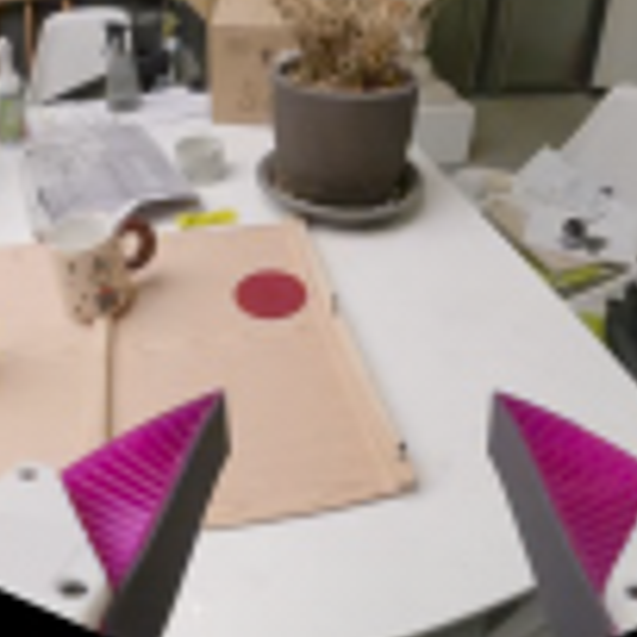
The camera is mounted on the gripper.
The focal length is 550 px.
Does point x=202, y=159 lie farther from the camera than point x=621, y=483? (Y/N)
Y.
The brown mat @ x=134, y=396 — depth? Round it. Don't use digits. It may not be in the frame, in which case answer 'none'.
Twenty-two inches.
